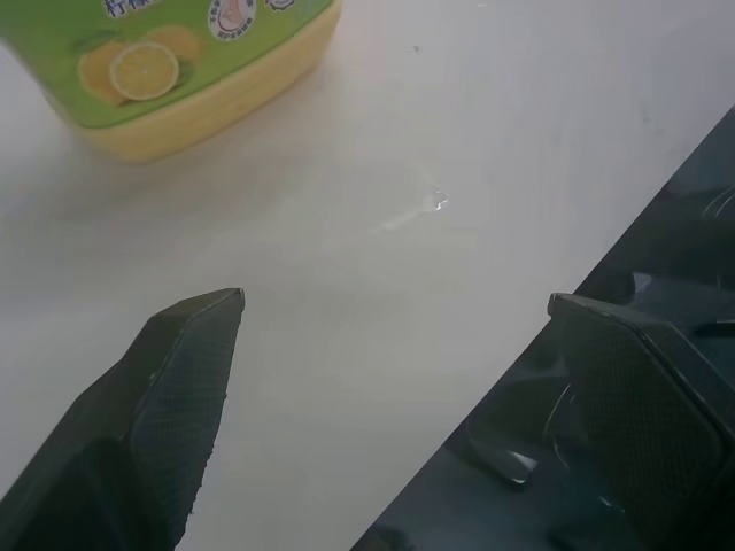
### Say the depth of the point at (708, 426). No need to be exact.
2 inches.

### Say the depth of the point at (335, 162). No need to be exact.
9 inches.

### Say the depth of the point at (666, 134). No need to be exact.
10 inches.

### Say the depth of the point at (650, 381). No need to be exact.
3 inches.

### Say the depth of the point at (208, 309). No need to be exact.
3 inches.

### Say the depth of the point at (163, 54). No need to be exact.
6 inches.

